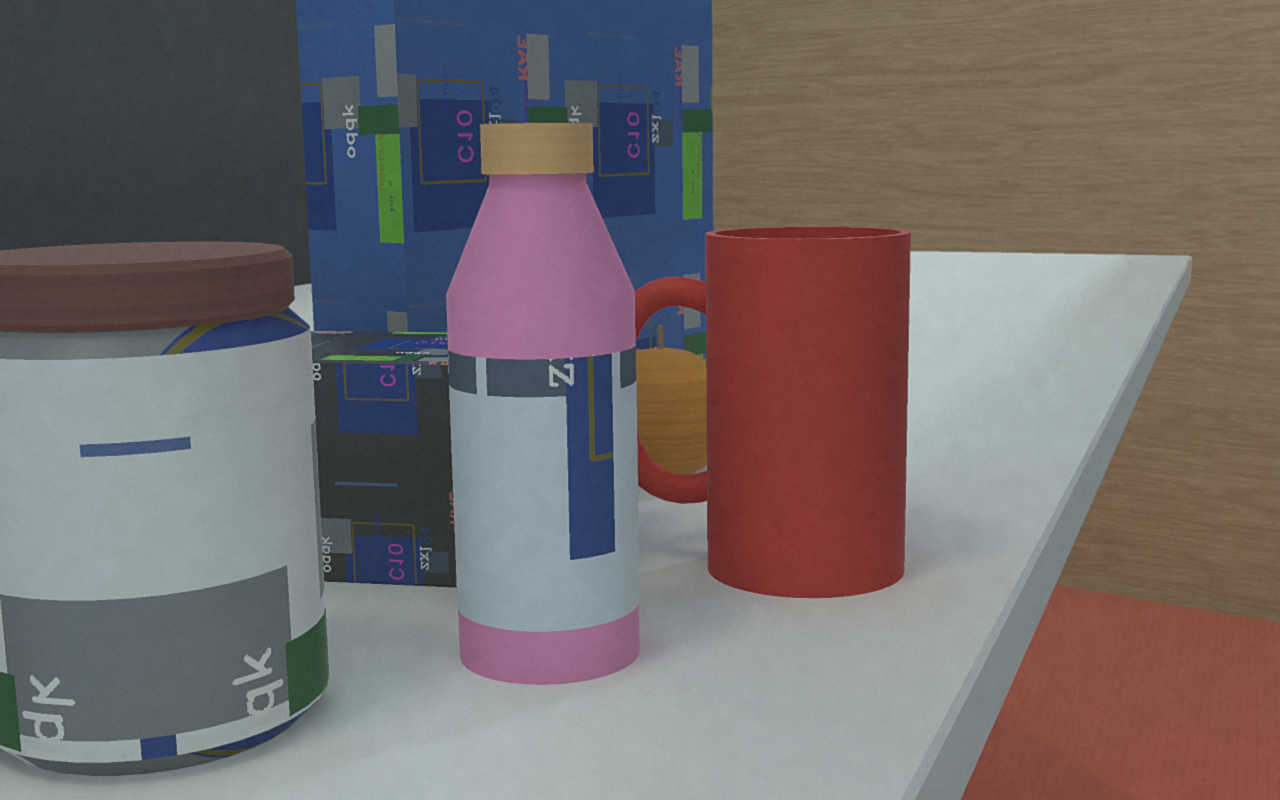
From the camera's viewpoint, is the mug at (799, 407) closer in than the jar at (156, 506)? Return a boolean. false
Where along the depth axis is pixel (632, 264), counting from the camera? ~653 mm
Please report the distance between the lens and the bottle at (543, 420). ~375 mm
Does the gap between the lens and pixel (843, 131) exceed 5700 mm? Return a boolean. false
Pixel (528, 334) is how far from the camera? ~371 mm
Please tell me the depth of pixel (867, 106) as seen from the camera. ~3340 mm
